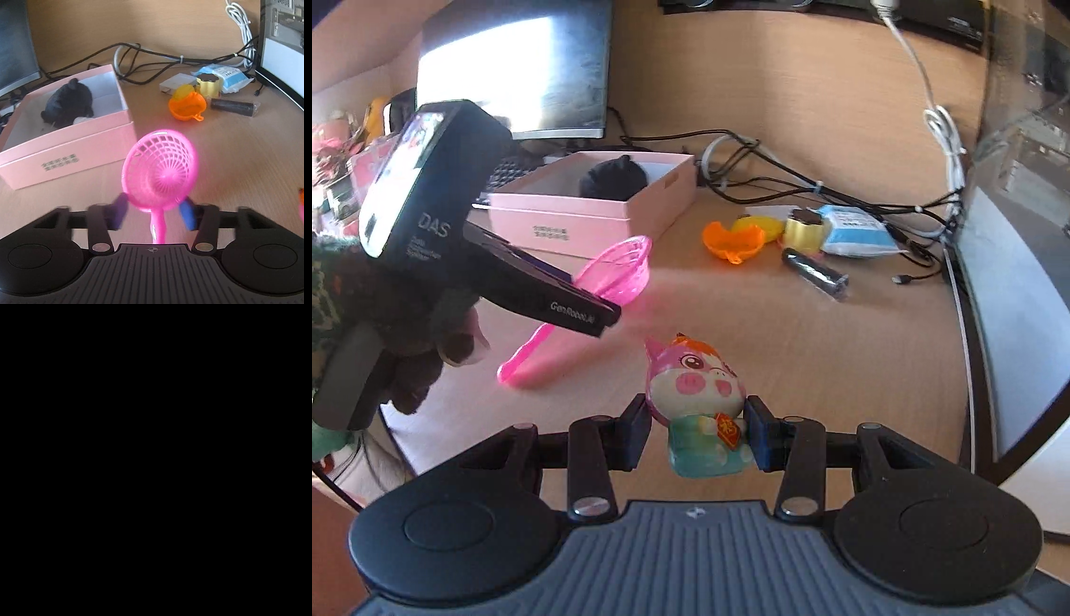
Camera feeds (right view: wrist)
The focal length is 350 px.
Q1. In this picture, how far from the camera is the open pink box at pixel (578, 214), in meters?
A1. Roughly 0.325 meters from the viewpoint.

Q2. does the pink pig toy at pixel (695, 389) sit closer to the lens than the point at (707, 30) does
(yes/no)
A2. Yes

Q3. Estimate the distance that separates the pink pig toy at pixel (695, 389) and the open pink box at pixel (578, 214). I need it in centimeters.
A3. 26.8 centimeters or so.

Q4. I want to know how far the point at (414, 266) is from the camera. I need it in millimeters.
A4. The camera is 108 millimeters from the point at (414, 266).

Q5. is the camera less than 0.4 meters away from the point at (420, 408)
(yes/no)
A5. Yes

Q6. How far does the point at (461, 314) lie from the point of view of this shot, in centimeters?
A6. It's roughly 14.5 centimeters from the lens.

